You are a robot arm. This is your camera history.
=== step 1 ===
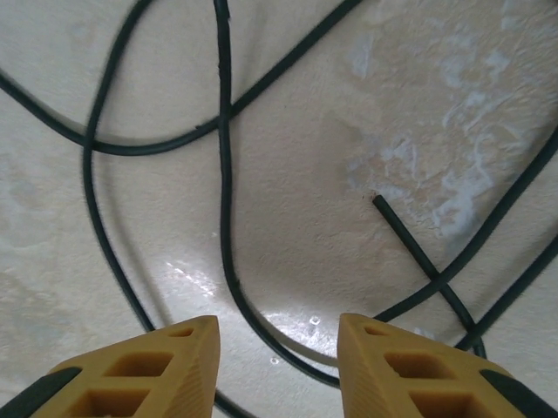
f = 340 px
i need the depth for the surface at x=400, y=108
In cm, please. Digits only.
9.5
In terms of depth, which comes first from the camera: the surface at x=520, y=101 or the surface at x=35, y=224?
surface at x=520, y=101
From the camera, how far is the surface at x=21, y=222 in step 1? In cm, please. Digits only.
11.9
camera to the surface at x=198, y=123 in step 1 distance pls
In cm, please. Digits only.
10.4
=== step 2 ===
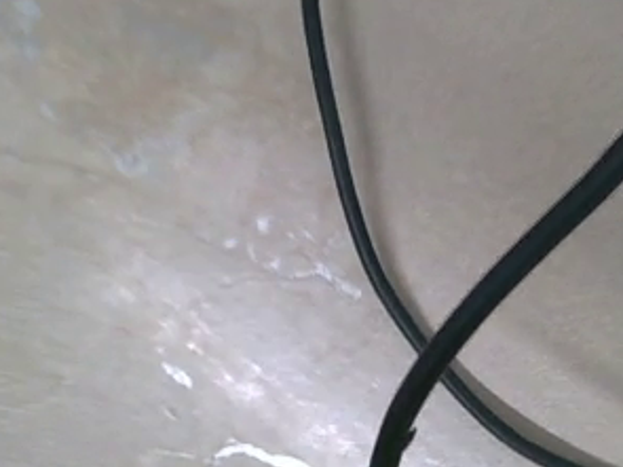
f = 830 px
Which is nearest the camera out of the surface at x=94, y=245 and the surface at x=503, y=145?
surface at x=503, y=145
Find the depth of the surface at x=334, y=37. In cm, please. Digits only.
15.8
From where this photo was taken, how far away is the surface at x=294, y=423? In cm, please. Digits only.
17.1
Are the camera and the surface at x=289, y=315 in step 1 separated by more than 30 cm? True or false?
false
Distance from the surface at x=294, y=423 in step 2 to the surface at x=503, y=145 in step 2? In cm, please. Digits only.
7.0
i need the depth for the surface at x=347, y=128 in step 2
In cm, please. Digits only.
16.0
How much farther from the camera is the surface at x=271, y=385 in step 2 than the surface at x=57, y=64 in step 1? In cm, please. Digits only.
6.5
